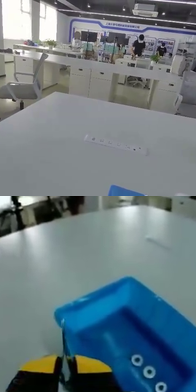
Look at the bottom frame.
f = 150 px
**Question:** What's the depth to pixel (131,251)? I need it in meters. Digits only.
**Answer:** 0.409

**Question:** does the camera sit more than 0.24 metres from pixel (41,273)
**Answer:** yes

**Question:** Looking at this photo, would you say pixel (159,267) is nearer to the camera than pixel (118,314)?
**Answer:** no

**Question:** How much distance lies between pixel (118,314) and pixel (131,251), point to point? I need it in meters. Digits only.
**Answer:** 0.235

